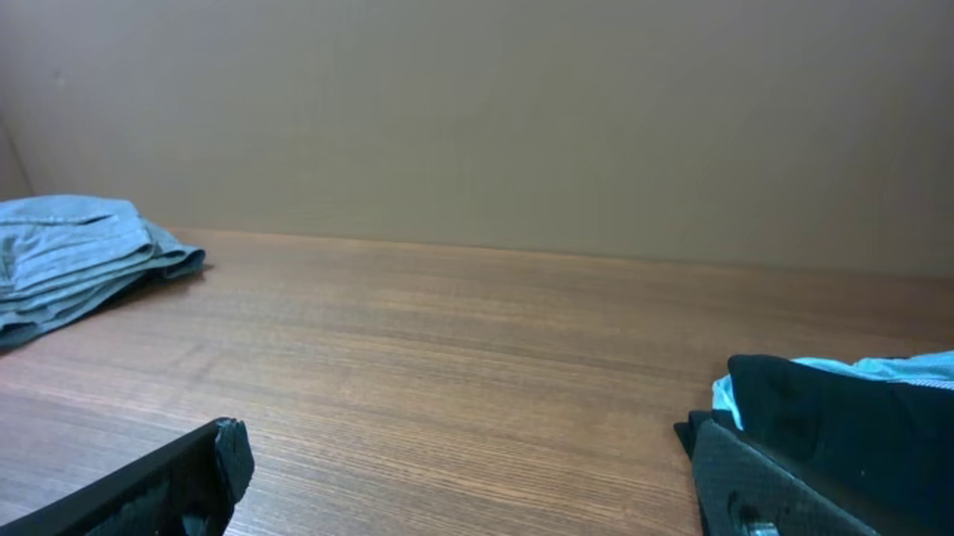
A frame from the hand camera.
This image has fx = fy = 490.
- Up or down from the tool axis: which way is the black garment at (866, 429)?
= down
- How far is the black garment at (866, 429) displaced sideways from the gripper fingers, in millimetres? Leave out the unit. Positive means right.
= 248
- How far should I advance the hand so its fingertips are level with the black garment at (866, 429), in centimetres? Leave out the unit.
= 16.3
